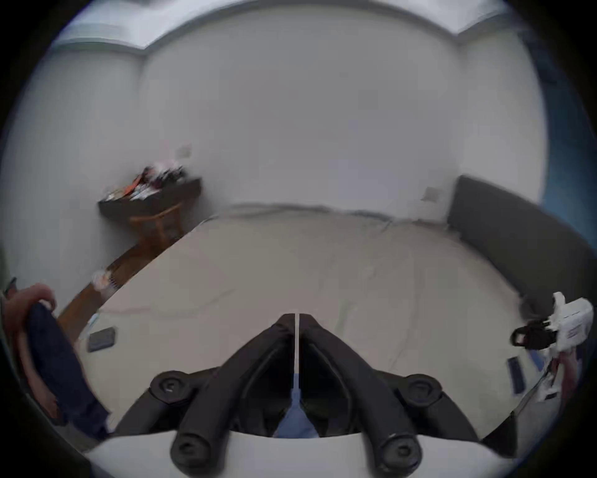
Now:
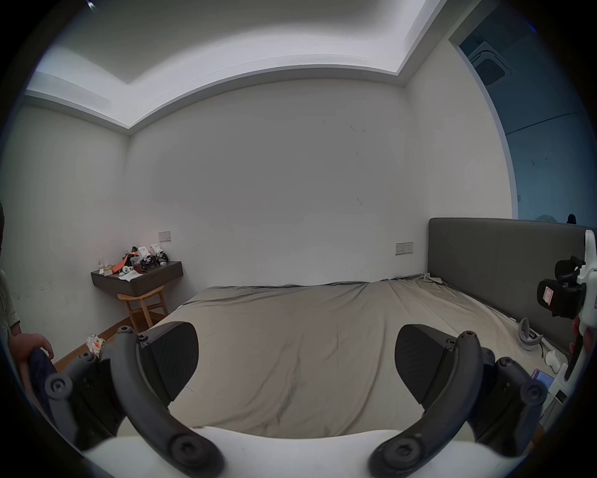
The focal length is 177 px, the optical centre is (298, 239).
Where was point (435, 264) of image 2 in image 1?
[457, 219]
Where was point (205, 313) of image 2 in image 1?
[231, 228]
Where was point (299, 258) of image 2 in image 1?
[332, 180]
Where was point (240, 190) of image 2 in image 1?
[275, 103]
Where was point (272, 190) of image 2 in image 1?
[312, 107]
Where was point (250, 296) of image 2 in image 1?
[277, 214]
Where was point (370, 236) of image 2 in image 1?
[404, 174]
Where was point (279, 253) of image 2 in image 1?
[311, 172]
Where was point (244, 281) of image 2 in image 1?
[269, 200]
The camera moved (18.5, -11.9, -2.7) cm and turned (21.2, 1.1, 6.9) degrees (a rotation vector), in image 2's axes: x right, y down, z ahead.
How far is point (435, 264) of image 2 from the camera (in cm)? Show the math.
Match in image 1: (457, 219)
Lens distortion: too large to triangulate
Depth ~ 114.0 cm
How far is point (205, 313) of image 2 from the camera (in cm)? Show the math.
Match in image 1: (231, 228)
Lens distortion: too large to triangulate
Depth ~ 93.0 cm
